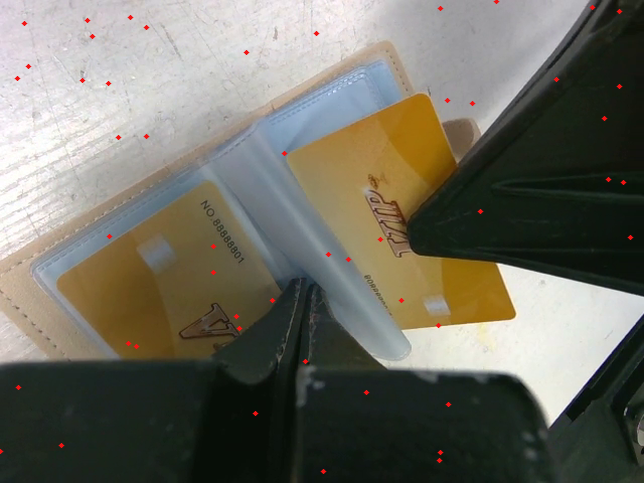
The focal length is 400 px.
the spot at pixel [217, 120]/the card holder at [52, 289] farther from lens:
the spot at pixel [217, 120]
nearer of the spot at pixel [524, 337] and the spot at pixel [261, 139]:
the spot at pixel [261, 139]
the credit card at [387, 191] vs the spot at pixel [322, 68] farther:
the spot at pixel [322, 68]
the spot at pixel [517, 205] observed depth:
105 mm
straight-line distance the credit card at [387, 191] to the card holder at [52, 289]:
100 mm
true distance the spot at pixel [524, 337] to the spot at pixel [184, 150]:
205 mm
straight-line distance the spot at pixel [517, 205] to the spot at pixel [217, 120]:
97 mm
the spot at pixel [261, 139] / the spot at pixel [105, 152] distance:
48 mm
